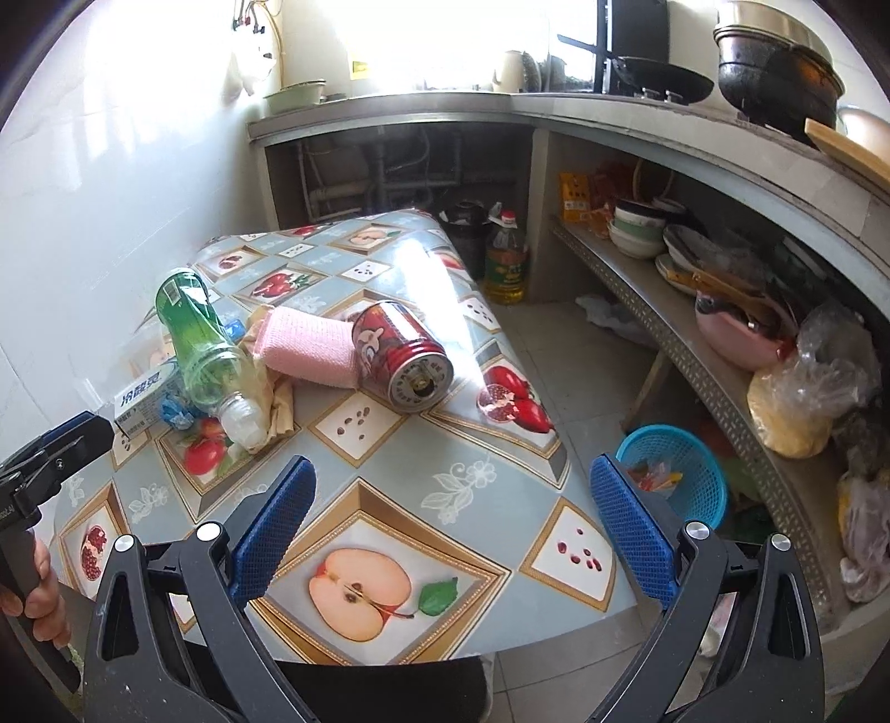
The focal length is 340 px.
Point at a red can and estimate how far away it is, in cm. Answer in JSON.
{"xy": [403, 360], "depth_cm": 25.6}
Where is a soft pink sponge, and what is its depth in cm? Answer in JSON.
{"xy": [301, 345], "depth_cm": 29.6}
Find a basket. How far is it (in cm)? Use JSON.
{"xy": [700, 495], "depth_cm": 53.1}
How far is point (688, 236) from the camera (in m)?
0.68
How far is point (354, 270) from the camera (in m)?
0.51
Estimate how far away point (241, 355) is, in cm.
26.9
